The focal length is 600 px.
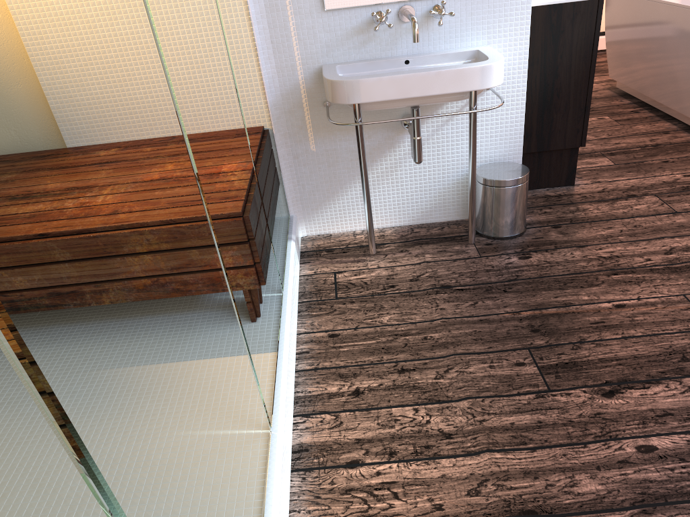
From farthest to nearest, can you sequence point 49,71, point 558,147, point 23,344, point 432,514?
point 558,147 > point 432,514 > point 49,71 > point 23,344

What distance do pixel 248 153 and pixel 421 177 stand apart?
1.10 metres

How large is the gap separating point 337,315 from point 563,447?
919 mm

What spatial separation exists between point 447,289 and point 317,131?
2.83ft

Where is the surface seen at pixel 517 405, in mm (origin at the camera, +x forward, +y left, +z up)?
(1710, -493, -353)

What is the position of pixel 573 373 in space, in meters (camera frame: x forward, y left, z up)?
(1.80, -0.69, -0.28)

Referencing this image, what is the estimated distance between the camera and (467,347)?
196 centimetres

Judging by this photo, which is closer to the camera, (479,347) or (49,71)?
(49,71)

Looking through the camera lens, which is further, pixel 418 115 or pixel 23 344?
pixel 418 115

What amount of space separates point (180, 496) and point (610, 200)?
2550 mm

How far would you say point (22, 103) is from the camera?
526 millimetres

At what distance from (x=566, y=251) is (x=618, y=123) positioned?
69.0 inches

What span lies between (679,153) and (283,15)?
2246mm

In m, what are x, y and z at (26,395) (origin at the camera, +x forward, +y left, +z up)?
(0.47, 0.25, -0.09)

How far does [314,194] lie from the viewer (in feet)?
8.74

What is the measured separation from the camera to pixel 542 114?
2.75m

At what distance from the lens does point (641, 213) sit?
2635 millimetres

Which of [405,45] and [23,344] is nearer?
[23,344]

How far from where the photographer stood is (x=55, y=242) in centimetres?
55

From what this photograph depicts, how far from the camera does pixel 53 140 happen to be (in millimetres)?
572

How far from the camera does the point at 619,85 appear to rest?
14.1 feet

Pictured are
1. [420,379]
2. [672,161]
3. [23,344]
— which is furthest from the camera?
[672,161]

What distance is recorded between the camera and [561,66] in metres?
2.63
